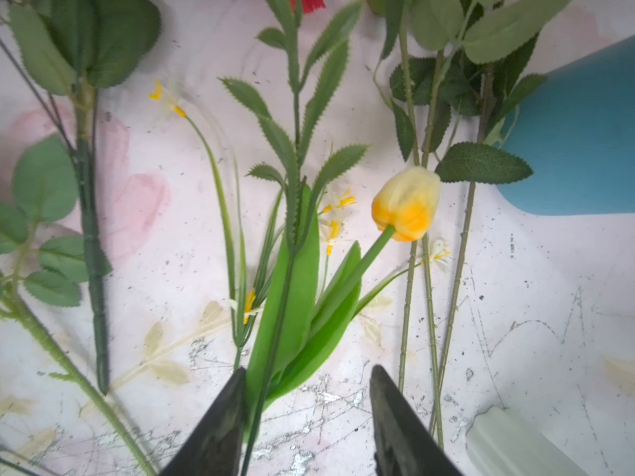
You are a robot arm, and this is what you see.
**Sideways, where's the yellow tulip at (406, 202) compared to the fingertips in centimeters?**
right by 5.0

**Would the gripper still be short of the yellow tulip at (406, 202) after advancing 4 centimeters in the direction it points? True or false?**
true

**Does the robot need to move its hand up or down, as its camera sees things, to point at the yellow tulip at (406, 202)?**
up

